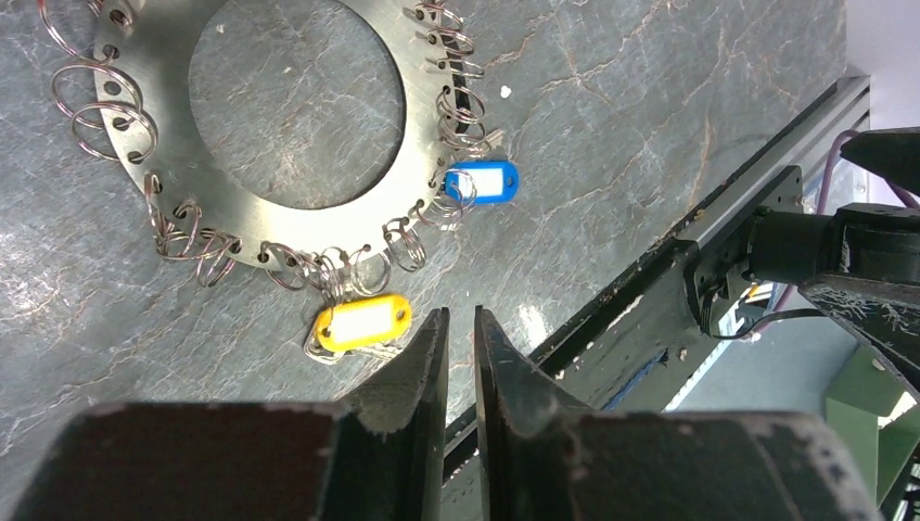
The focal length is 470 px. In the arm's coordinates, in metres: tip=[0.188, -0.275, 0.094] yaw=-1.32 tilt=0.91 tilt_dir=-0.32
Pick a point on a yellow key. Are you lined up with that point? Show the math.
Yellow key: at (362, 322)
Where the gripper would land if it went straight down: (357, 279)
Offset right in the picture ≈ 0.000 m
Offset up in the picture ≈ -0.020 m
Picture right, in the arm's axes = (cos(yaw), sin(yaw)) = (cos(-1.32), sin(-1.32)) = (0.248, -0.969)
Picture up, in the arm's axes = (-sin(yaw), cos(yaw)) = (0.969, 0.248)
Move = offset right * picture right + offset up * picture up = 0.000 * (0.248, -0.969) + (-0.020) * (0.969, 0.248) = (-0.019, -0.005) m
Goal = tip + move = (0.188, -0.275) + (-0.019, -0.005) = (0.169, -0.280) m
Distance to move = sqrt((-0.019)^2 + (-0.005)^2) = 0.01965 m
Lined up (within 0.02 m)? 0.01965 < 0.02, so yes
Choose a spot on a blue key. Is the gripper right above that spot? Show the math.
Blue key: at (493, 174)
Where the gripper would land if it went straight down: (357, 279)
Offset right in the picture ≈ 0.074 m
Offset up in the picture ≈ 0.049 m
Picture right, in the arm's axes = (cos(yaw), sin(yaw)) = (cos(-1.32), sin(-1.32)) = (0.248, -0.969)
Picture up, in the arm's axes = (-sin(yaw), cos(yaw)) = (0.969, 0.248)
Move = offset right * picture right + offset up * picture up = 0.074 * (0.248, -0.969) + 0.049 * (0.969, 0.248) = (0.066, -0.060) m
Goal = tip + move = (0.188, -0.275) + (0.066, -0.060) = (0.254, -0.335) m
Distance to move = sqrt(0.066^2 + (-0.060)^2) = 0.089 m
Lined up (within 0.02 m)? 0.089 >= 0.02, so no
